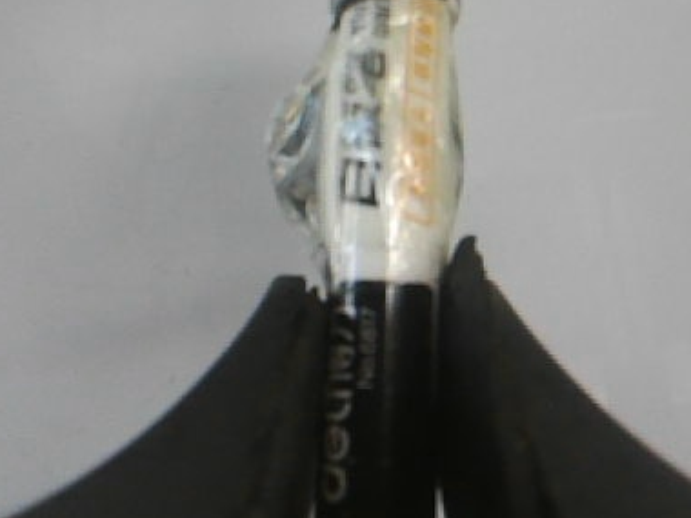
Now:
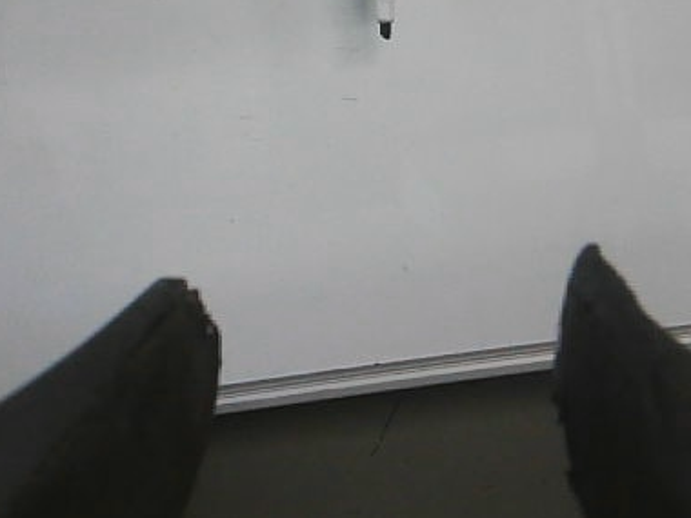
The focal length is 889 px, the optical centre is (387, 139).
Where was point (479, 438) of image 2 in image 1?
out of view
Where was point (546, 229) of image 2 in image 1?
out of view
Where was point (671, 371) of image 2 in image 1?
on the gripper
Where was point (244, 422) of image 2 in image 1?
out of view
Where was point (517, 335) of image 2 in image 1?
out of view
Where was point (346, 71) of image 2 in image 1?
hidden
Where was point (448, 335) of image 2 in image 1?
out of view
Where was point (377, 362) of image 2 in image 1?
out of view
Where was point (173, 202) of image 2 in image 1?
out of view
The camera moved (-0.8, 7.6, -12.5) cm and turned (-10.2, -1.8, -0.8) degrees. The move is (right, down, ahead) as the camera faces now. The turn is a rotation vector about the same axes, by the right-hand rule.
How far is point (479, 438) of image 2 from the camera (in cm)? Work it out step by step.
In image 1: out of view, so can't triangulate
Depth ≈ 46.9 cm
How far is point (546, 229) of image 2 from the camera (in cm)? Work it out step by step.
In image 1: out of view, so can't triangulate
Depth ≈ 44.4 cm
